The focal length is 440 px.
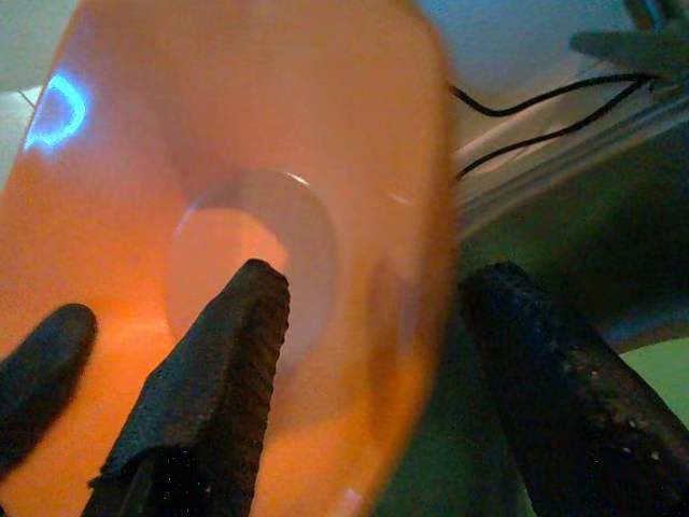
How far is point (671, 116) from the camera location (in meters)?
0.300

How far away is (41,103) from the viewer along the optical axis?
0.194m

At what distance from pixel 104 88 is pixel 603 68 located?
371 mm

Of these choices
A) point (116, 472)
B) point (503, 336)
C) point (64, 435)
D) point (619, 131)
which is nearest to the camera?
point (116, 472)

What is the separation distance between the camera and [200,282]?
21.0 centimetres

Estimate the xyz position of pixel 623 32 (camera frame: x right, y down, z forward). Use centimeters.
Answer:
(19.0, -14.9, 28.9)

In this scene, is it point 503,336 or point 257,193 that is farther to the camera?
point 257,193

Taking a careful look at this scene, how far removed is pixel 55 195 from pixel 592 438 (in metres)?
0.227

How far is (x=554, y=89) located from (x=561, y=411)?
370 millimetres

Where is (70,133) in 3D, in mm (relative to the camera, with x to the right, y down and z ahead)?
(-128, -56, 199)

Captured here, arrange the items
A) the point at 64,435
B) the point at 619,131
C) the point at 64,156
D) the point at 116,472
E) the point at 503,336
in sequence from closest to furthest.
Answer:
the point at 116,472 < the point at 503,336 < the point at 64,435 < the point at 64,156 < the point at 619,131

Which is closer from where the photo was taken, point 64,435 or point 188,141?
point 64,435

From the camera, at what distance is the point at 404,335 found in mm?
96

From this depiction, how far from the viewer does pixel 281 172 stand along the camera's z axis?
190 mm

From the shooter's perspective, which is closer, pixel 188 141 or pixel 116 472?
pixel 116 472

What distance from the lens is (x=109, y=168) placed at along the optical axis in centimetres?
20.6

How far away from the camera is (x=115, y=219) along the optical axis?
0.209m

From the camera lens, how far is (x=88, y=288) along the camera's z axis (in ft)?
0.670

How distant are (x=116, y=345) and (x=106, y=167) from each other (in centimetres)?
8.5

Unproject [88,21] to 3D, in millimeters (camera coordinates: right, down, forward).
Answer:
(-111, -101, 186)

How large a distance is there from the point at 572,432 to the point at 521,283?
3.0cm

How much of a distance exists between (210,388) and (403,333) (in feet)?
0.158

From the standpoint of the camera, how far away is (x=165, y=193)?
213 mm
